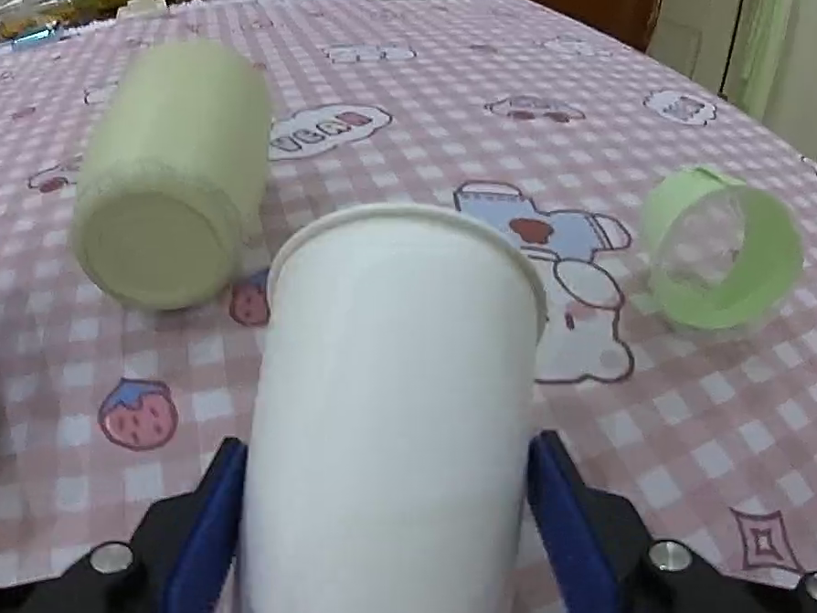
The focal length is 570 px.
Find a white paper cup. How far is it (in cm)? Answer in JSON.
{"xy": [389, 436], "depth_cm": 9.5}
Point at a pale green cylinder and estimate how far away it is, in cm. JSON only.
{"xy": [171, 184], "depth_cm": 16.2}
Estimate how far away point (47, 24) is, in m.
0.64
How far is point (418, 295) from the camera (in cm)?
11.1
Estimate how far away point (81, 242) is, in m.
0.17
